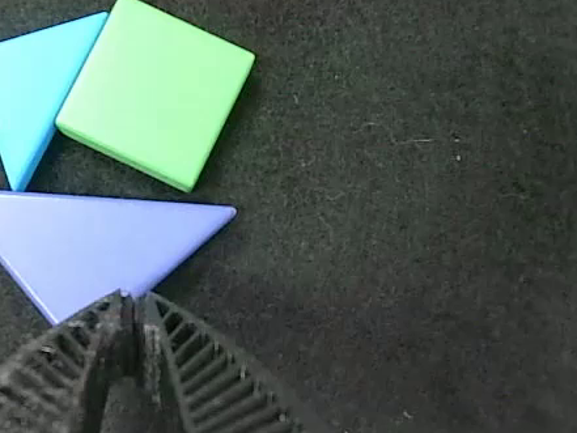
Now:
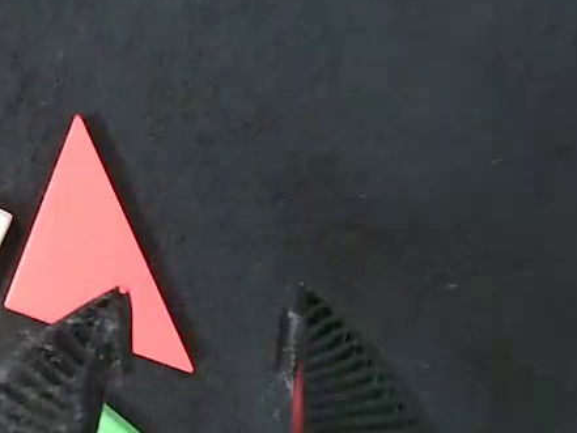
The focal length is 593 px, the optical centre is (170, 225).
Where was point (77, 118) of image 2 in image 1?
out of view
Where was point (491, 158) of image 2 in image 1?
out of view
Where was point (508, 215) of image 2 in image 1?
out of view
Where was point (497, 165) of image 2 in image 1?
out of view
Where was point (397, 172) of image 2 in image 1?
out of view
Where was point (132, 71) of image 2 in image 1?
out of view
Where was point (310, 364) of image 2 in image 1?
on the gripper
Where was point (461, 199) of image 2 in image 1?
out of view
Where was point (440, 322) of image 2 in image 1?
out of view
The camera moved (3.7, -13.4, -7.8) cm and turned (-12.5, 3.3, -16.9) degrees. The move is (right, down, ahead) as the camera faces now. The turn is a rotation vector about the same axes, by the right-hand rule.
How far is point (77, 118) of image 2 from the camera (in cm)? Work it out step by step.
In image 1: out of view, so can't triangulate
Depth by eye ≈ 19.7 cm
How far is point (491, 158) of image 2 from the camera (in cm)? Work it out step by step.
In image 1: out of view, so can't triangulate
Depth by eye ≈ 21.5 cm
